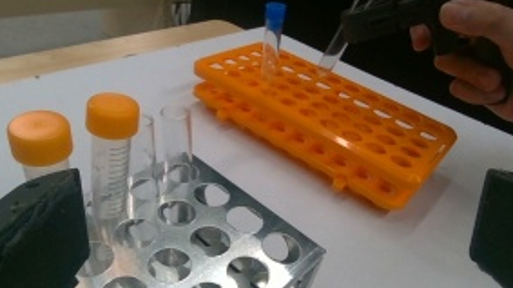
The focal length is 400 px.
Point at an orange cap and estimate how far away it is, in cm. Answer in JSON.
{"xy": [38, 127], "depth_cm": 13.7}
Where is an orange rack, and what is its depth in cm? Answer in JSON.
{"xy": [372, 144], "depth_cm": 33.0}
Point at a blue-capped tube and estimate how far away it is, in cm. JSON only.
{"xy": [276, 8], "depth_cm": 32.3}
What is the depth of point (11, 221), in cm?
6.6
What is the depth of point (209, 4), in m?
1.479
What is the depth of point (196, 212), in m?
0.195
